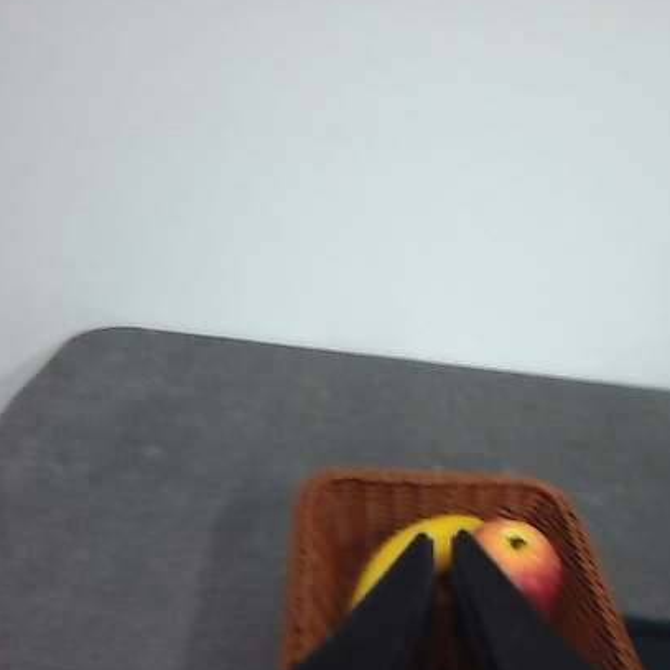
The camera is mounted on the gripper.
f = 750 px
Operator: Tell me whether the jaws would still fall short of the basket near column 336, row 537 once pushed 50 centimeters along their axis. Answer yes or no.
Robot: no
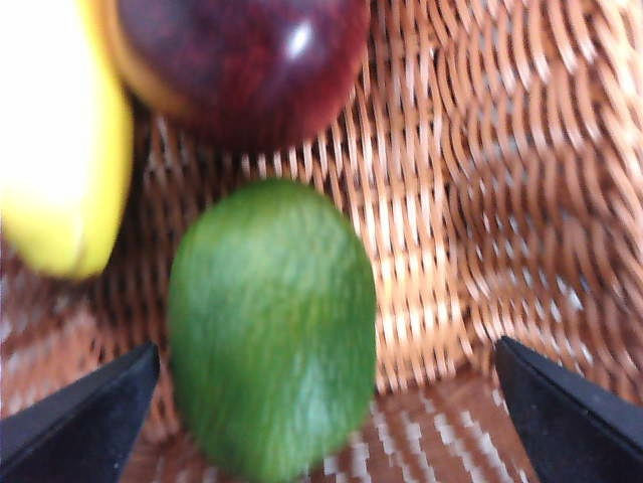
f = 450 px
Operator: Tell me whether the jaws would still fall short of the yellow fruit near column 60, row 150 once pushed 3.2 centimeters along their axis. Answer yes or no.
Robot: no
